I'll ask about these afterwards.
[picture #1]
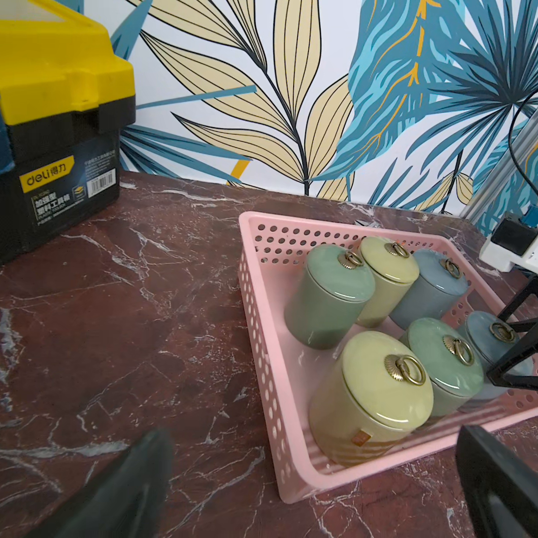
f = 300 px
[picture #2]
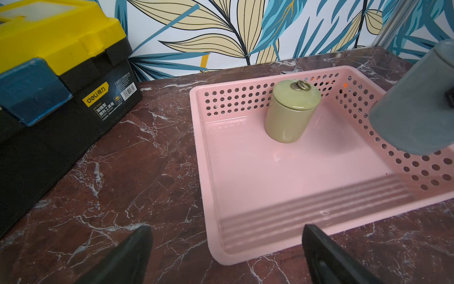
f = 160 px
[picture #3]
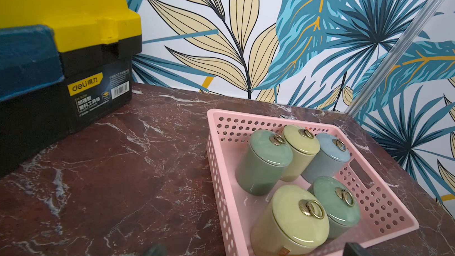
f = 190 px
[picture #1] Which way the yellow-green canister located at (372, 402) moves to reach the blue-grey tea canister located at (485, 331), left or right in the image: right.
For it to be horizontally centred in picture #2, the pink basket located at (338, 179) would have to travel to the left.
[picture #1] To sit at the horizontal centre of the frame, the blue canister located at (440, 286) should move left.
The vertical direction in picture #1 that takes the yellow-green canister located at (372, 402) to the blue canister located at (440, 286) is up.
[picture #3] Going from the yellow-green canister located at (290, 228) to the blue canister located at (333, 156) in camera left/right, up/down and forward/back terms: 11 cm to the right, 7 cm up and 15 cm forward.
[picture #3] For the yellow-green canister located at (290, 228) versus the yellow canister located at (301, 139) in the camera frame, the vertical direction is down.
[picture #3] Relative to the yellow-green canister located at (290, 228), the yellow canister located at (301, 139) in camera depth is farther.
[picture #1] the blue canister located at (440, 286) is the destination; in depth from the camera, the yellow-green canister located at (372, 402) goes farther
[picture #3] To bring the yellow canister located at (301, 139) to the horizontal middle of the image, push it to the left.
